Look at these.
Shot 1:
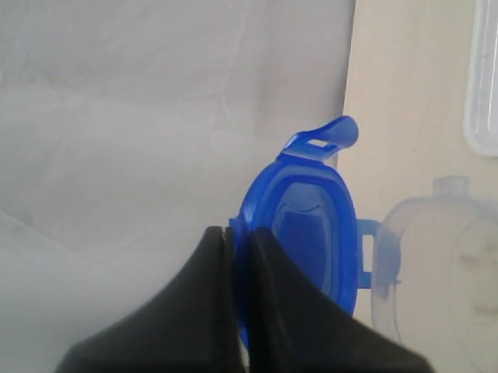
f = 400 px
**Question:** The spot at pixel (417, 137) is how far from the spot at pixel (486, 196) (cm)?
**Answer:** 10.5 centimetres

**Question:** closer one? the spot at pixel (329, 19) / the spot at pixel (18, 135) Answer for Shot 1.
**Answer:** the spot at pixel (18, 135)

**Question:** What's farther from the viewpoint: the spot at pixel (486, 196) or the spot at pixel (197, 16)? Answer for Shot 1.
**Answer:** the spot at pixel (197, 16)

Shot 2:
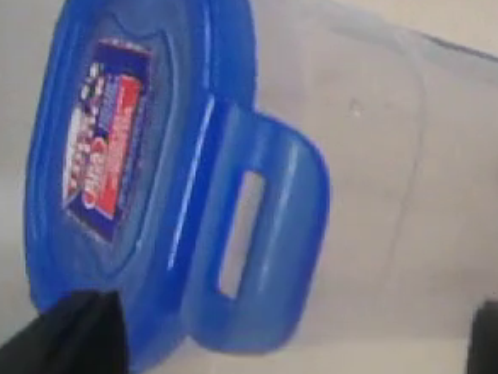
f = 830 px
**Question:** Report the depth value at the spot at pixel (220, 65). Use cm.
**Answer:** 12.4 centimetres

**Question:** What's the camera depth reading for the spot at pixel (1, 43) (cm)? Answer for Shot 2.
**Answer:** 53.1 centimetres

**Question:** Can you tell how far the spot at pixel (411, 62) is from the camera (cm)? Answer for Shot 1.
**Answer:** 43.5 centimetres

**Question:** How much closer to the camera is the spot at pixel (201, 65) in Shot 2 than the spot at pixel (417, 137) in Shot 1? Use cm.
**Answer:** 29.0 centimetres

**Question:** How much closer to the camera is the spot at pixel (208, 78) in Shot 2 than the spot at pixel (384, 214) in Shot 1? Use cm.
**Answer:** 33.7 centimetres

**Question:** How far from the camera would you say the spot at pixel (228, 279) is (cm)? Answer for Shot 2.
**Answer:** 12.4 centimetres

